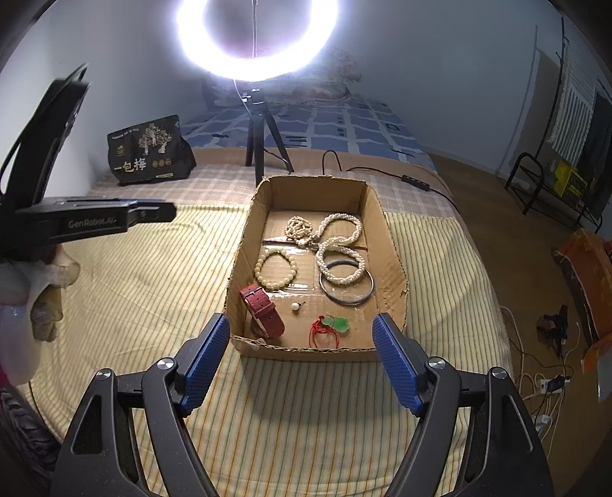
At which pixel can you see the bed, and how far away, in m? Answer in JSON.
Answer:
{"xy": [114, 290], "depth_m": 0.275}

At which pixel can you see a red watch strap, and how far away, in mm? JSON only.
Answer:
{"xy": [264, 310], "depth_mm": 206}

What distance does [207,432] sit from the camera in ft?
0.57

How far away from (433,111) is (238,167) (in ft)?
5.08

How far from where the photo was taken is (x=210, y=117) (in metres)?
0.89

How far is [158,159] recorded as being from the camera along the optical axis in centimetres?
43.9

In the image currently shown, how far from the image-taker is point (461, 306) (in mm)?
270

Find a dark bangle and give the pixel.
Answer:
[346,290]

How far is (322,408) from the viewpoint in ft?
0.65

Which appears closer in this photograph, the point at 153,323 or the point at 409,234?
the point at 153,323

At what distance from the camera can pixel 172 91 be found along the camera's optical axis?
2.351 feet

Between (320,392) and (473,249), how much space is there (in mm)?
352

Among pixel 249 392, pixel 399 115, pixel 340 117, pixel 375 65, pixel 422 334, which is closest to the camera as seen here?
pixel 249 392

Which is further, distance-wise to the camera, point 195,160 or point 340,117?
point 340,117

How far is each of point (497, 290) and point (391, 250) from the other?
0.80m

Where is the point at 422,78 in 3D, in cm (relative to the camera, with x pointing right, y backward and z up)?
(81.7, -109.7, 117.9)

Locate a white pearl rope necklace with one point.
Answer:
(340, 249)

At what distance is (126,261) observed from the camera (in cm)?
31.2

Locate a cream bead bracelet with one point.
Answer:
[275, 269]

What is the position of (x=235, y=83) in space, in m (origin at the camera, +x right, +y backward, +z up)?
(-0.117, -0.330, 0.306)

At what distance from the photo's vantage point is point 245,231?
0.899 ft

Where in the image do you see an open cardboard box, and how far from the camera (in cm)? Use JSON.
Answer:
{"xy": [394, 267], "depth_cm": 25.4}

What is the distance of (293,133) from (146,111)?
1.896 ft
